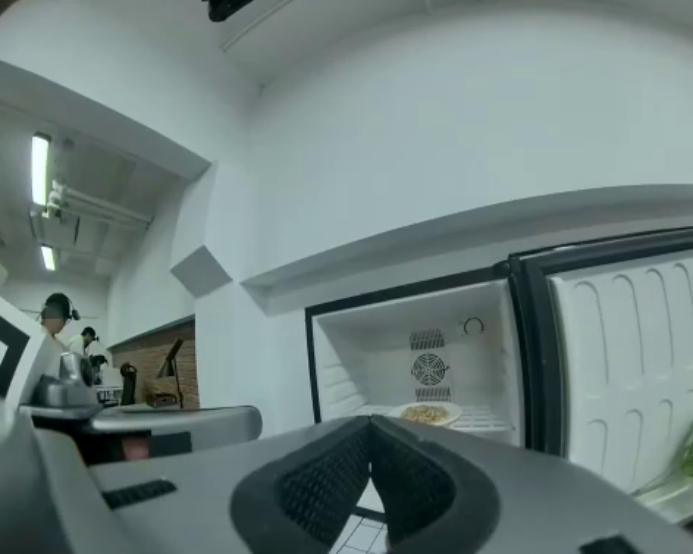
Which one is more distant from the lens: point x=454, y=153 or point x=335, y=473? Point x=454, y=153.
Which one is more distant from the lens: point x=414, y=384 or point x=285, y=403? Point x=285, y=403.
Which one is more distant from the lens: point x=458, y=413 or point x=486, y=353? Point x=486, y=353.
